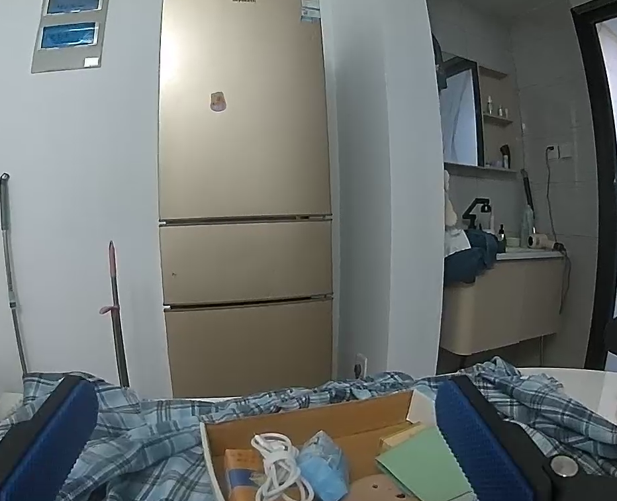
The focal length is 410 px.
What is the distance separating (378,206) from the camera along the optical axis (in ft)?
4.988

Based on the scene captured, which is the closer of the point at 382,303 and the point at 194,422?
the point at 194,422

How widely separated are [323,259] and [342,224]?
1.901ft

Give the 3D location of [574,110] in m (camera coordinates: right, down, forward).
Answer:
(1.470, -0.757, 1.778)

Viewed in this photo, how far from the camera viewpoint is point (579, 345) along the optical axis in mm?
1816

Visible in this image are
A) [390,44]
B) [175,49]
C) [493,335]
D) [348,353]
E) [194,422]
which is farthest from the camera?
[348,353]

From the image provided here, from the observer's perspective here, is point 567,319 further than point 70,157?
Yes

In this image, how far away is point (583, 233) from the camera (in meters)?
1.806

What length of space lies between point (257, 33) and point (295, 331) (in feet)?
3.128

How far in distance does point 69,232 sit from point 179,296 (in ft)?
2.312

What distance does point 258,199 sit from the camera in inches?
47.02

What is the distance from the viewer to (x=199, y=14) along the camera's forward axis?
3.575ft

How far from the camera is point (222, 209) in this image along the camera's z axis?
3.815 feet

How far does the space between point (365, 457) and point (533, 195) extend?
2.239 metres

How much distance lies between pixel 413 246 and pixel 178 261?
2.726 feet

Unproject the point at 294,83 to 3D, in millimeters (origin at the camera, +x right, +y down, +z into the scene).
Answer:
(-37, -525, 1202)

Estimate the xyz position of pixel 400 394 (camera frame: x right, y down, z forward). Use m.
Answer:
(0.106, 0.160, 0.432)

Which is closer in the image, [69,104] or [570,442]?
[570,442]

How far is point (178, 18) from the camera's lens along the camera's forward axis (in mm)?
1070

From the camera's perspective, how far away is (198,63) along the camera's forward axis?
1105 mm

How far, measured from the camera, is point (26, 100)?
4.411ft

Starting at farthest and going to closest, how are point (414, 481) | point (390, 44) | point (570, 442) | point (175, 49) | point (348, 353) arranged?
point (348, 353) → point (390, 44) → point (175, 49) → point (570, 442) → point (414, 481)

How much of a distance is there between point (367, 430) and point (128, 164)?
1465 mm
